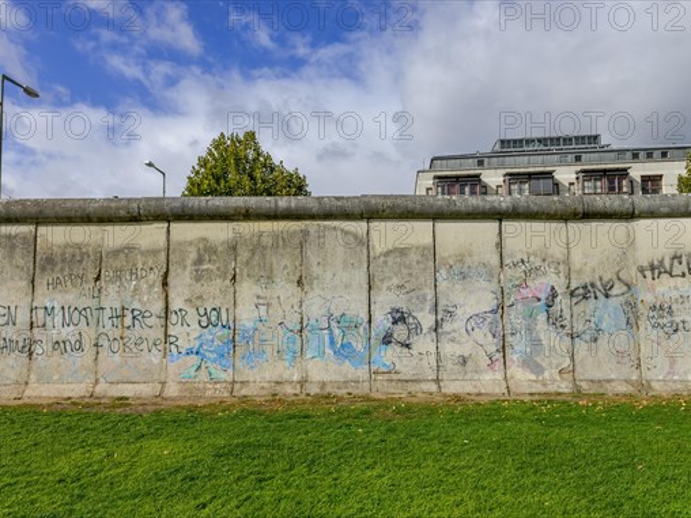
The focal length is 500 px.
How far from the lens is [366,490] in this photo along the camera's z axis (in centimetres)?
428

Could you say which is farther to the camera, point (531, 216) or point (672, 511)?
point (531, 216)

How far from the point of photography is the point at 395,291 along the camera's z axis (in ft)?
26.8

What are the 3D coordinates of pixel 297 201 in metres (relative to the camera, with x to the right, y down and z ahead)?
(-0.79, -0.94, 8.29)

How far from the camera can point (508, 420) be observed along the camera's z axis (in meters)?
6.30

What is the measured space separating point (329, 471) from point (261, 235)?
4478 millimetres

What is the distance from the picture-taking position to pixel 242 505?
161 inches

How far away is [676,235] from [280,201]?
6.47m

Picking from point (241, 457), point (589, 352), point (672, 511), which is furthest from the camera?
point (589, 352)

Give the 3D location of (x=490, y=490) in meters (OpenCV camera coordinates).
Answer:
(1.23, 1.96, 4.22)

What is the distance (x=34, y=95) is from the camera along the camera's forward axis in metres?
13.9

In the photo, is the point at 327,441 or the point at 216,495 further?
the point at 327,441

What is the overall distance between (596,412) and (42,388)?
8.33 metres

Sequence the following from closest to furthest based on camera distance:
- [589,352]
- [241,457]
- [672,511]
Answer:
[672,511], [241,457], [589,352]

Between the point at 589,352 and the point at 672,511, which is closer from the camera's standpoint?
the point at 672,511

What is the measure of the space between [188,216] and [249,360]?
2557mm

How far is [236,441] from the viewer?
559 cm

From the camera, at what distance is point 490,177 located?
56.6 metres

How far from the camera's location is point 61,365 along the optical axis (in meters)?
8.24

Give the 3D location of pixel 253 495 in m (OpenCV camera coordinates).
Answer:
(-0.77, 1.99, 4.24)

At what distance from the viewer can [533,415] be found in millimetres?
6526

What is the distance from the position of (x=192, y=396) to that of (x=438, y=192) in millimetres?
50705

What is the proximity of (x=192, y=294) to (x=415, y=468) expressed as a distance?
4.93 m
